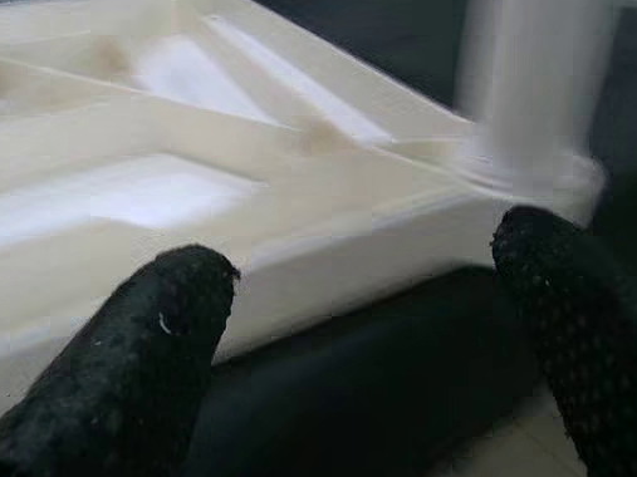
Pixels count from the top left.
**Question:** So how far is point (x=167, y=267) from point (x=628, y=354) (cm)? Tell me briefly.
**Answer:** Point (x=167, y=267) and point (x=628, y=354) are 6.8 cm apart.

**Question:** is point (x=168, y=380) behind point (x=401, y=294) depth-wise
Reply YES or NO.
**Answer:** NO

**Question:** Please report the distance between the lens and point (x=628, y=354). In cm, please. Tell me briefly.
**Answer:** The range from the camera to point (x=628, y=354) is 6.3 cm.

**Question:** What's the camera depth reading for point (x=167, y=267) (cm)? Tell me briefly.
**Answer:** Looking through the camera, point (x=167, y=267) is about 8.5 cm away.

**Question:** What depth does the camera see point (x=588, y=357) at (cm)? Tell me briefly.
**Answer:** Along the camera's viewing axis, point (x=588, y=357) is 7.0 cm out.

